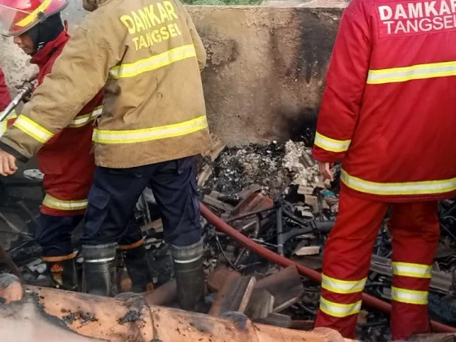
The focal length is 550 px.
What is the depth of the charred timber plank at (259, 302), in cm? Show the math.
Edges: (267, 290), (255, 320)
Real size ≈ 19.1 cm
Size in pixels = sqrt((267 - 255)^2 + (320 - 290)^2) = 32 px
Distance from the camera = focal length * real size / size in pixels = 550 * 19.1 / 32 = 328.3 cm
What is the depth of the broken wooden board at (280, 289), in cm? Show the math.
Edges: (255, 288), (296, 269)
Real size ≈ 28.9 cm
Size in pixels = sqrt((296 - 255)^2 + (288 - 269)^2) = 45 px
Distance from the camera = focal length * real size / size in pixels = 550 * 28.9 / 45 = 353.2 cm
